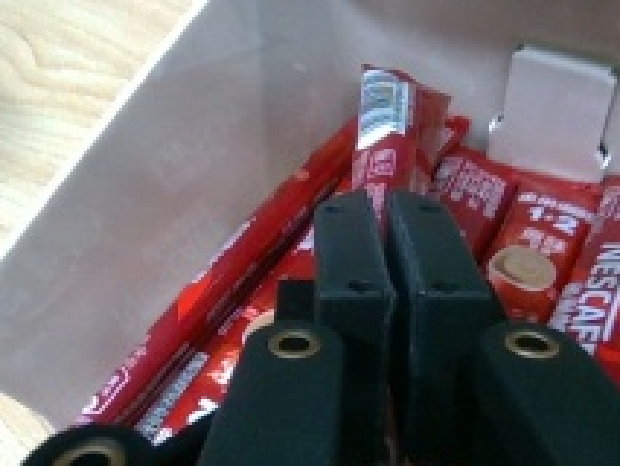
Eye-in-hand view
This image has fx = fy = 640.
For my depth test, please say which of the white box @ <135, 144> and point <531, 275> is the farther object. point <531, 275>
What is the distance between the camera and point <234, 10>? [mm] 138
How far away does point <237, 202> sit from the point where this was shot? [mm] 166
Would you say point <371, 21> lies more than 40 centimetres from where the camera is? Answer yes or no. No
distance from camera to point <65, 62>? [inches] 12.0
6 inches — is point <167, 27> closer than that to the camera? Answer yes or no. No
